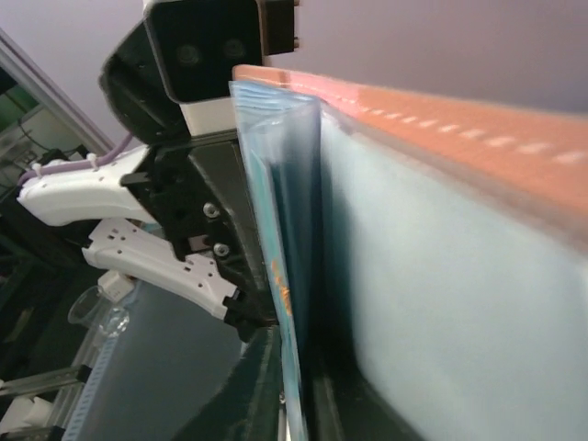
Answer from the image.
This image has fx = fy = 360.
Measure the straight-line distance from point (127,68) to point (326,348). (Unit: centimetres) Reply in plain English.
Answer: ~19.7 cm
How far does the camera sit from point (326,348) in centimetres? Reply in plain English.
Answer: It's 7.7 cm away.
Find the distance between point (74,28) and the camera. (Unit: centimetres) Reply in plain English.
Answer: Approximately 55.6 cm.
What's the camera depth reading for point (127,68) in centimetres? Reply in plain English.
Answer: 20.3 cm.
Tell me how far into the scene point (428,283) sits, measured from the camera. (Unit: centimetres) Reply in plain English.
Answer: 6.8 cm.
